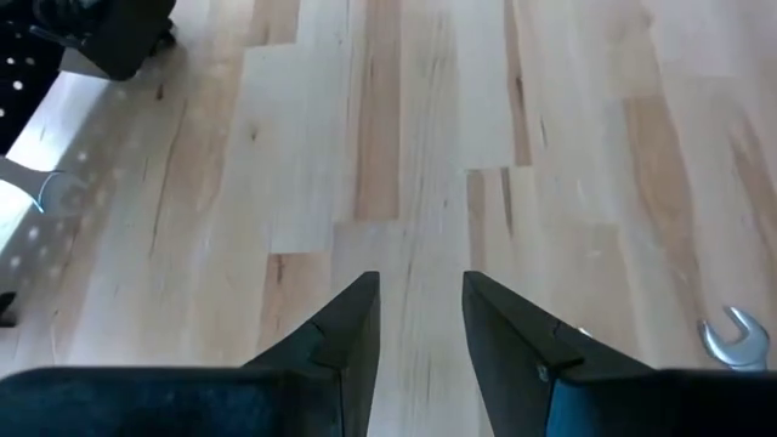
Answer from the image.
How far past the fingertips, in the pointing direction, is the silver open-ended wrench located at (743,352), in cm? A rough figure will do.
7 cm
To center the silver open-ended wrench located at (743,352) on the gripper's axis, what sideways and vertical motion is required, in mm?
right 172 mm; down 77 mm
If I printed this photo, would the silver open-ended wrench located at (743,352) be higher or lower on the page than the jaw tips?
lower
